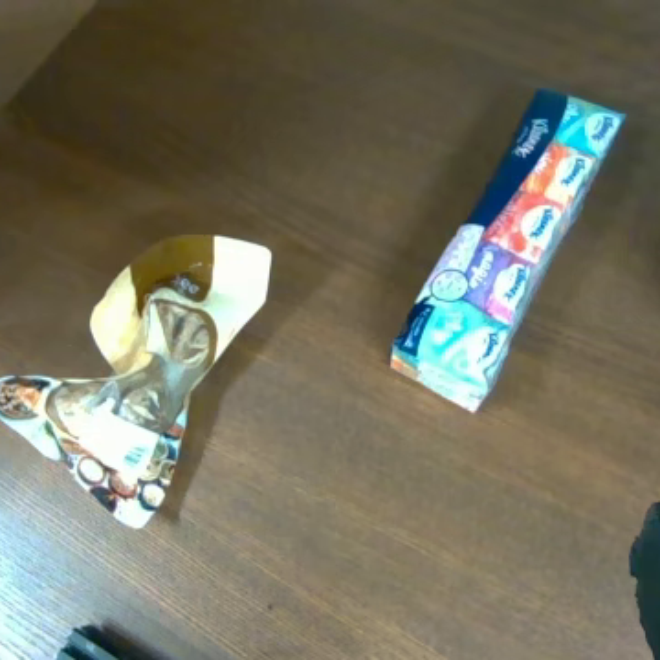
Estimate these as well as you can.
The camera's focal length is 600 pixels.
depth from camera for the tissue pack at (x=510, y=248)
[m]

0.428

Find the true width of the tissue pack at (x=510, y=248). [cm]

6.6

